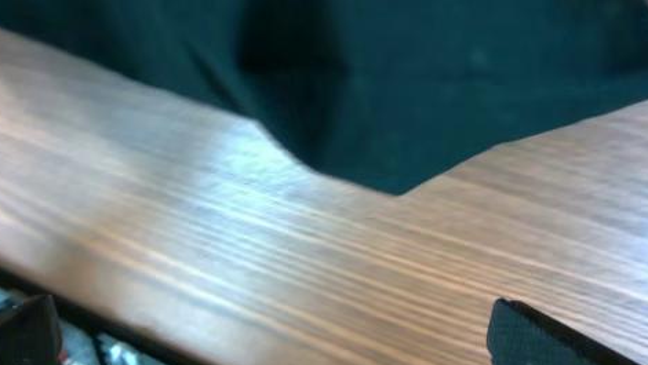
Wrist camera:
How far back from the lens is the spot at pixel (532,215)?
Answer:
223 mm
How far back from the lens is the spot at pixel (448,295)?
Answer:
268 mm
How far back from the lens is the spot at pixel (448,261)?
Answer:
255 mm
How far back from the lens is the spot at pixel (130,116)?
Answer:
286 mm
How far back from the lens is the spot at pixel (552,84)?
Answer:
182 mm
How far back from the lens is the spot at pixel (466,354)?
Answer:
288 mm
